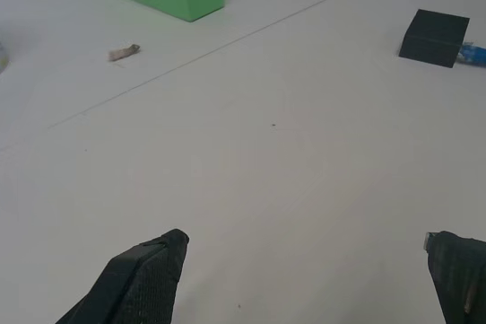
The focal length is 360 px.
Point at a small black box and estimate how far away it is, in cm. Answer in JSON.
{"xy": [433, 40], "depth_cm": 27.3}
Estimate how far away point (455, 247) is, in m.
0.09
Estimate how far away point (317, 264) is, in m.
0.16
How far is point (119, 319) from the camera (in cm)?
6.3
